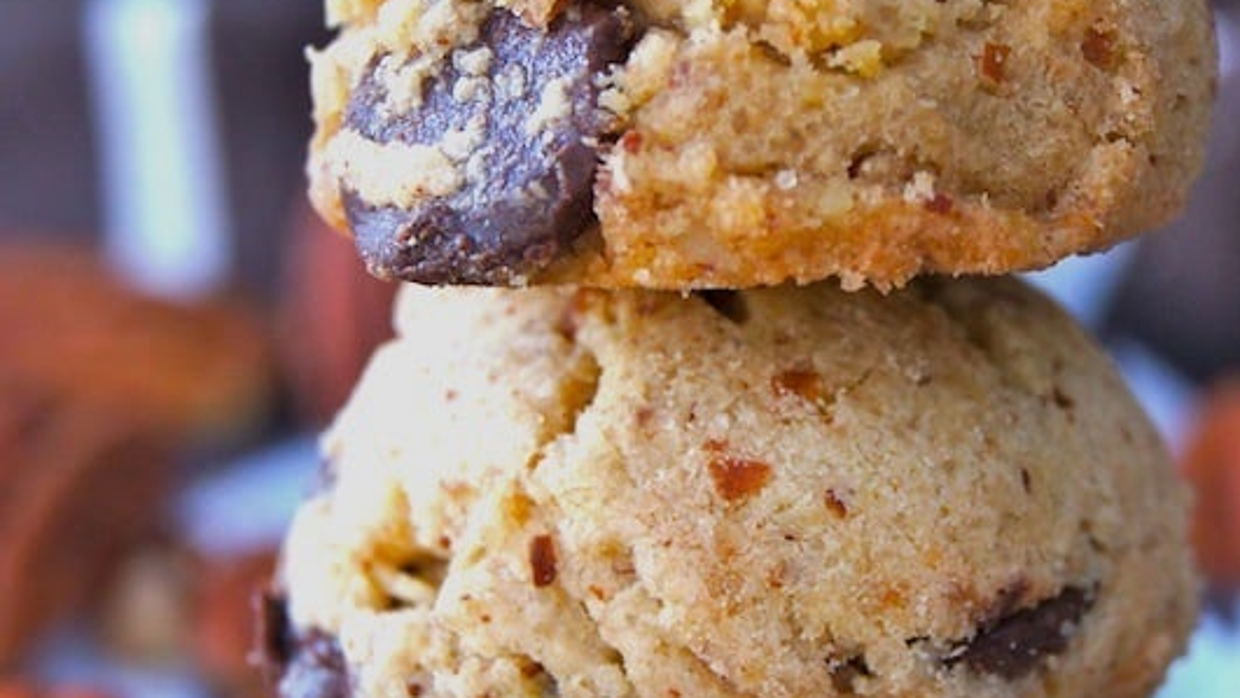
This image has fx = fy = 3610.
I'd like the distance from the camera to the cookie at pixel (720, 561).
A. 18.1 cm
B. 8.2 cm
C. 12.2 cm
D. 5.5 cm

A.

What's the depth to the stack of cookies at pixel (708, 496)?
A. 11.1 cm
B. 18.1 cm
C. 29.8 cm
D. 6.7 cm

B.

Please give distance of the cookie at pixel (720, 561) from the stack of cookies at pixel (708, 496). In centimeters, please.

0.3 cm

